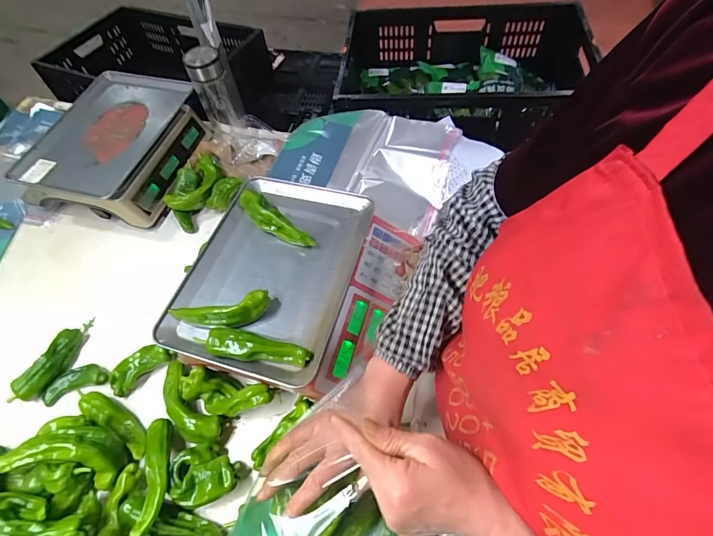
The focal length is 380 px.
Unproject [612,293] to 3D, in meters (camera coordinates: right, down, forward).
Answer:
(0.154, 0.015, 0.230)

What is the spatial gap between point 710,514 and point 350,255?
18.94 inches

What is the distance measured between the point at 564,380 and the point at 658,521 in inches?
3.18

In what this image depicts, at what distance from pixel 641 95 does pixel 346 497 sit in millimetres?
394

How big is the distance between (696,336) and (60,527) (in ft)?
2.266

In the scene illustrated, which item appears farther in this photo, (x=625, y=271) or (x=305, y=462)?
(x=305, y=462)

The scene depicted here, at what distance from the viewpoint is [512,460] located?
0.283 m

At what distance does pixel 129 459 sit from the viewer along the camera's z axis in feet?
1.806

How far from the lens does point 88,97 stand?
0.964 meters

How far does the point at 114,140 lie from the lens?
0.856 m

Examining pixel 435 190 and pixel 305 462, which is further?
pixel 435 190

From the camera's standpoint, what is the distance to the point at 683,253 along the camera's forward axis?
202 mm

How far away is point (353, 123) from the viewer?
87.8 centimetres

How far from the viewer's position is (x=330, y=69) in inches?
71.32

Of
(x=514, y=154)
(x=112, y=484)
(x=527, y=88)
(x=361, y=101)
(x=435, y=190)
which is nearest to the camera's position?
(x=514, y=154)

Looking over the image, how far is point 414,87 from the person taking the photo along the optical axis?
47.75 inches

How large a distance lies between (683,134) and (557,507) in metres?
0.237

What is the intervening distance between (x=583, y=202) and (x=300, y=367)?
1.236 ft

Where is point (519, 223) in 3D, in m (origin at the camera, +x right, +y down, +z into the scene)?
(0.133, -0.036, 0.314)

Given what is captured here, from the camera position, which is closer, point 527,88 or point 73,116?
point 73,116

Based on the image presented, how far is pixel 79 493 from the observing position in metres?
0.537

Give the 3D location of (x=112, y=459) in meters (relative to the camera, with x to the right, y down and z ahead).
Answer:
(-0.340, 0.266, 0.535)

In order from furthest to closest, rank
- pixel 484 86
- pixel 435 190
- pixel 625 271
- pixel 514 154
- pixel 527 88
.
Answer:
1. pixel 527 88
2. pixel 484 86
3. pixel 435 190
4. pixel 514 154
5. pixel 625 271
